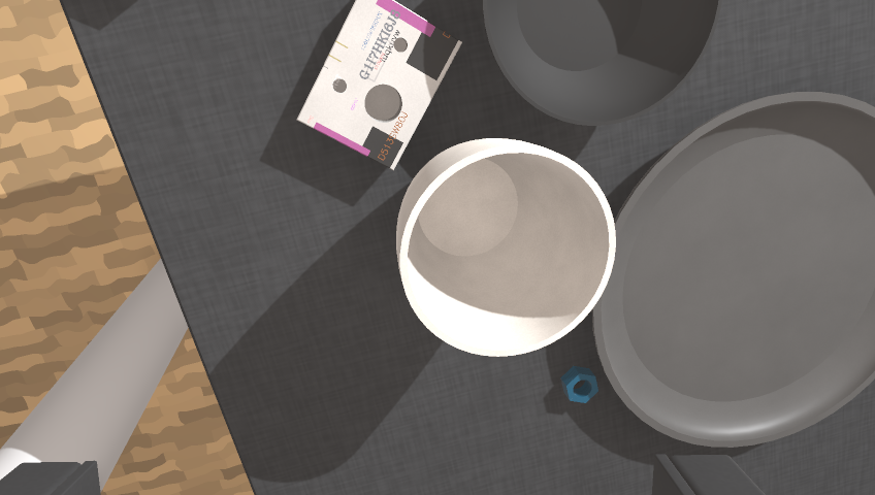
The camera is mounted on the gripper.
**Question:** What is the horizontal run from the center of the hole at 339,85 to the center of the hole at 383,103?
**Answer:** 2 centimeters

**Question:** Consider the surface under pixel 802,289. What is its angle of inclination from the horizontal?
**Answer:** 0 degrees

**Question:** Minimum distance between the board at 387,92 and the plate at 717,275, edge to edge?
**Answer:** 12 centimeters

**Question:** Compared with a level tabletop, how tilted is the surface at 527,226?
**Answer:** 70 degrees

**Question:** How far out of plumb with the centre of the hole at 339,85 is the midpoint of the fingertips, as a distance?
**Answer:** 6 centimeters

